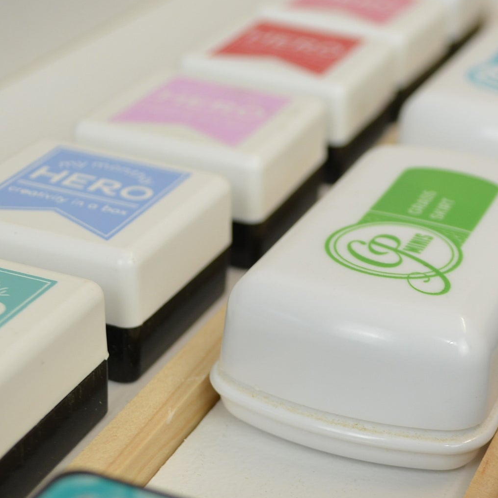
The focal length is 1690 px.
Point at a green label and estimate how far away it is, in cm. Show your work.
Location: (416, 228)
Endpoints: (347, 266), (496, 184)
Apparent size = sqrt((496 - 347)**2 + (266 - 184)**2) = 170 px
True size ~ 1.8 cm
Depth = focal length * true size / apparent size = 1690 * 1.8 / 170 = 17.9 cm
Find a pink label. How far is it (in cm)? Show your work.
Location: (206, 108)
Endpoints: (112, 117), (278, 111)
Apparent size = sqrt((278 - 112)**2 + (117 - 111)**2) = 166 px
True size ~ 2.0 cm
Depth = focal length * true size / apparent size = 1690 * 2.0 / 166 = 20.4 cm
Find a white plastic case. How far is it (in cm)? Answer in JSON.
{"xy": [398, 309], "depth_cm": 16.6}
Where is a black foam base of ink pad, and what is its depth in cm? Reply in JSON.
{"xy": [13, 468], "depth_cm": 15.7}
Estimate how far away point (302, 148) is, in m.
0.20
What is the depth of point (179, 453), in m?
0.17
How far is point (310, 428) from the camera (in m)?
0.17
